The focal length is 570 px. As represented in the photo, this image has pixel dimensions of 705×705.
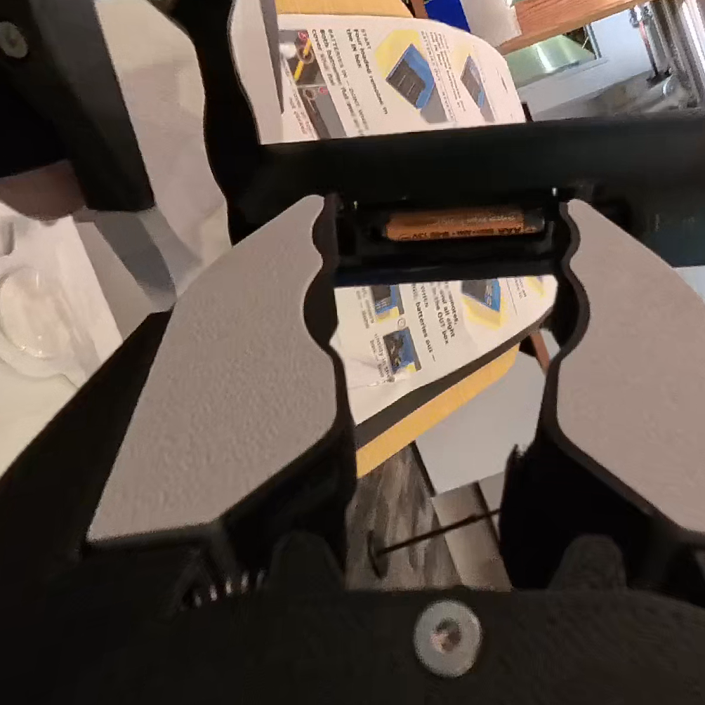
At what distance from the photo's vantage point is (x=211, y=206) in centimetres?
13.9

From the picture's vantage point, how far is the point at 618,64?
3.380 m

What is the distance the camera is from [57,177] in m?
0.130

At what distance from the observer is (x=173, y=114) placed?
12.3 centimetres

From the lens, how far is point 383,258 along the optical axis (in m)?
0.145

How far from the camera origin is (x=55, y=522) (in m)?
0.073

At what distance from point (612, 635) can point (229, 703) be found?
0.032 meters

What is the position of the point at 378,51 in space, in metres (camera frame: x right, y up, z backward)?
(0.020, 0.237, -0.406)

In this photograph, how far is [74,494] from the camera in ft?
0.245

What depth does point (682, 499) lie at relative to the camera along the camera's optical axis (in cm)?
6.4

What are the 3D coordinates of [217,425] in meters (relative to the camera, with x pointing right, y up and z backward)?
(-0.016, -0.008, -0.080)

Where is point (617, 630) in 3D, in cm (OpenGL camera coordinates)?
(2.4, -2.4, -5.3)

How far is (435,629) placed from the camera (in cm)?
5.7
